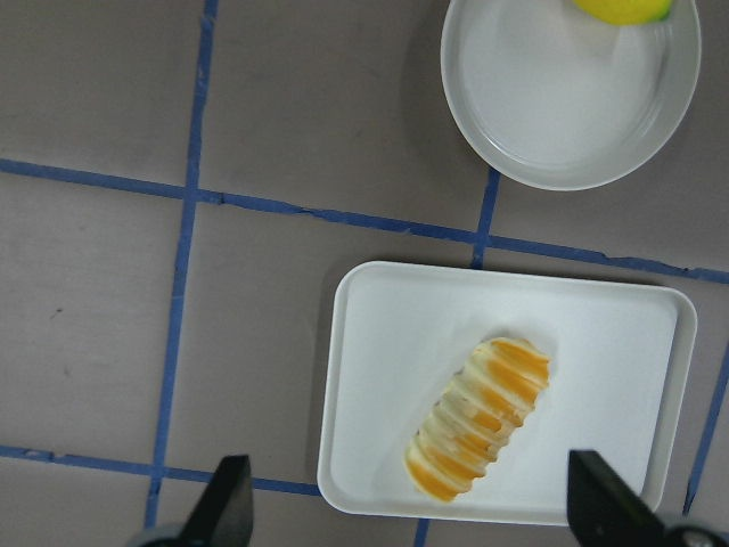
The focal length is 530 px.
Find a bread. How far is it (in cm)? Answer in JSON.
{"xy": [486, 401], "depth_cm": 41.7}
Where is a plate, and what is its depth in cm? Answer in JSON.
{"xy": [408, 324], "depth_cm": 44.5}
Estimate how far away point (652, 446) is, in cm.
47.3
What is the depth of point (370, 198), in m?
0.429
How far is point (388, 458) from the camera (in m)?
0.463
